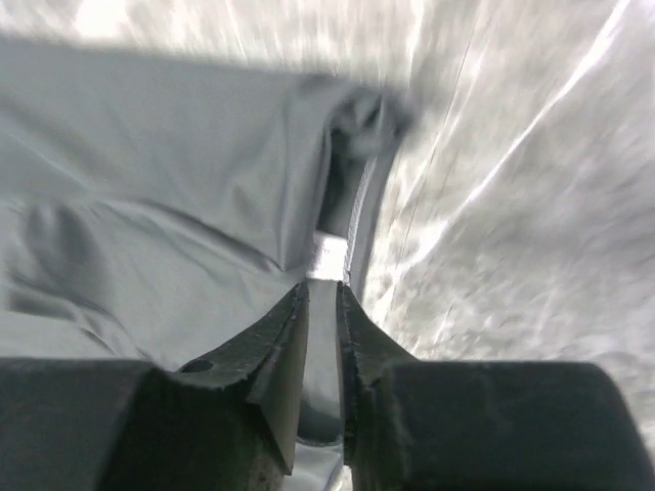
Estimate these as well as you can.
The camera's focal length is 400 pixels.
From the viewpoint of this photo, the spot at (322,285) is 0.21m away.
Measured point to point, the spot at (146,191) and the spot at (603,233) are 0.22m apart.
As the crow flies, the spot at (63,329) to the spot at (322,285) is 0.18m.
